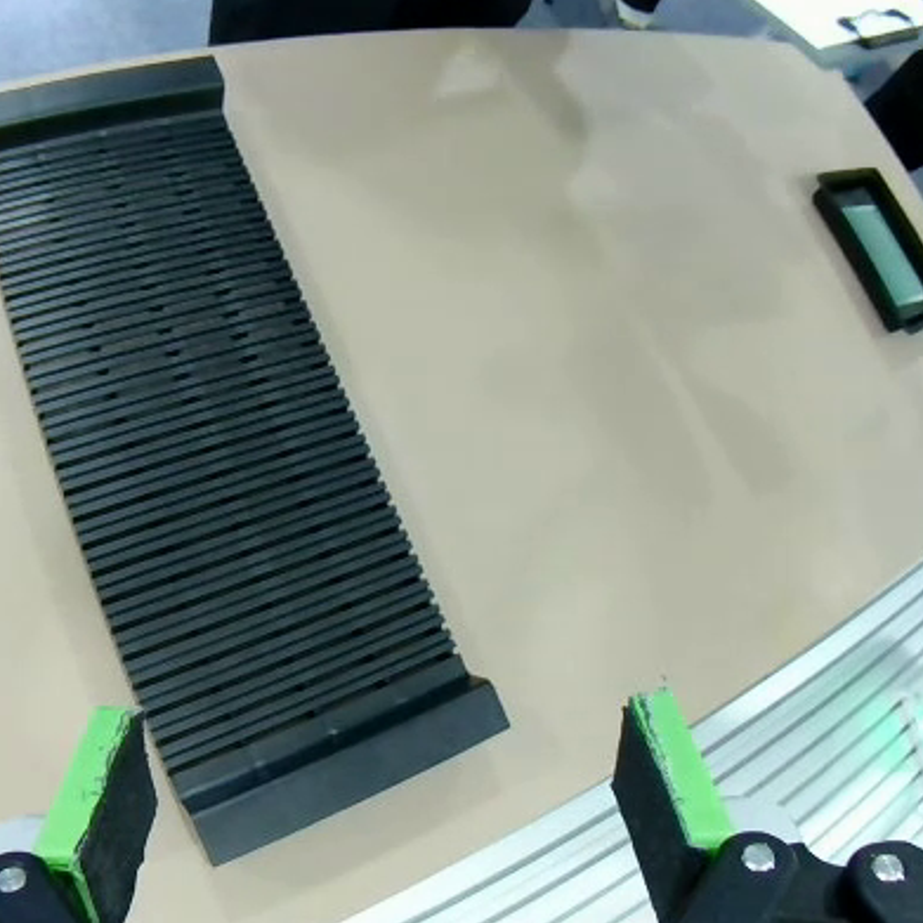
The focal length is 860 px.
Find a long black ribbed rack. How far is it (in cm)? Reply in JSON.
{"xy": [298, 671], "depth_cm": 45.1}
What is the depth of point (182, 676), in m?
0.431
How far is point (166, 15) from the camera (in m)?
1.718
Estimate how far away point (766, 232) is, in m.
0.745
